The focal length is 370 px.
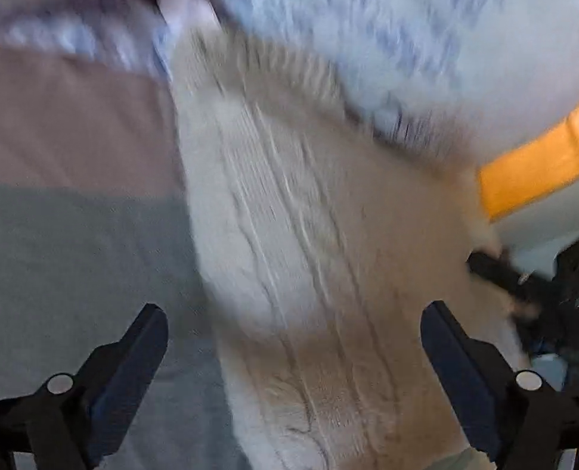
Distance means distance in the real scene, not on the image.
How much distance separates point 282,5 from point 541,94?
0.218m

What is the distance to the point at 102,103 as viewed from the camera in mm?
131

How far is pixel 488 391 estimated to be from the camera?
0.226 ft

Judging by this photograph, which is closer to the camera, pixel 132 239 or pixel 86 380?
pixel 86 380

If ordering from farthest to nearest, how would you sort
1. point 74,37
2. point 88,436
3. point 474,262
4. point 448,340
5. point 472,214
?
point 472,214 > point 474,262 > point 74,37 > point 448,340 > point 88,436

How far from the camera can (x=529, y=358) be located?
23.9 centimetres

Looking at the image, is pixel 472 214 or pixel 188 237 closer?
pixel 188 237

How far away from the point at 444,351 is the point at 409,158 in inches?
9.66

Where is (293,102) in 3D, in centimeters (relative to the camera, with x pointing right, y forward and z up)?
(0.2, 19.8, 7.5)

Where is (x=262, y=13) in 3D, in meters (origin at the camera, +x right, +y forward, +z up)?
(-0.014, 0.155, 0.108)

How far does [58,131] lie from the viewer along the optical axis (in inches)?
4.52

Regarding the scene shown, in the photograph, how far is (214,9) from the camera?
151mm

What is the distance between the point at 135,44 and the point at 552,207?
1781 mm

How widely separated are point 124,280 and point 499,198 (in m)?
1.621

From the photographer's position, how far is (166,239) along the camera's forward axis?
0.135 meters

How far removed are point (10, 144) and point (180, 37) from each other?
0.094 metres

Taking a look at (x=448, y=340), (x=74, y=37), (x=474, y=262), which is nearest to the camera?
(x=448, y=340)

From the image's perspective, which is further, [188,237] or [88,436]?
[188,237]

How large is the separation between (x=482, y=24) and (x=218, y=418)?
0.780 feet

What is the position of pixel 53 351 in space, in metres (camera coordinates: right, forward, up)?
(-0.072, 0.092, -0.037)

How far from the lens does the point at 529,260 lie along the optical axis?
6.106 ft

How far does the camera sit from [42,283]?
0.096 metres

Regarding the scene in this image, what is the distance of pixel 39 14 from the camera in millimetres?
109
